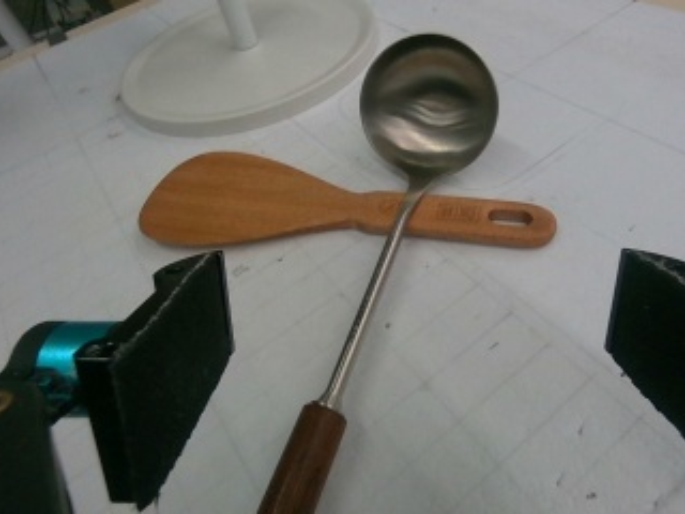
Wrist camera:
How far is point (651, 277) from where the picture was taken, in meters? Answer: Around 0.081 m
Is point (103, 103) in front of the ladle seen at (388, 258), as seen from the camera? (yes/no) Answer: No
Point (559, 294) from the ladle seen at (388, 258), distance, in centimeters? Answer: Around 7.4 cm
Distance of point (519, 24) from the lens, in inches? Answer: Around 13.2 in
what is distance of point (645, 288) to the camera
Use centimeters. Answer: Around 8.3 cm
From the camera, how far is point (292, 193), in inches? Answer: Around 10.0 in
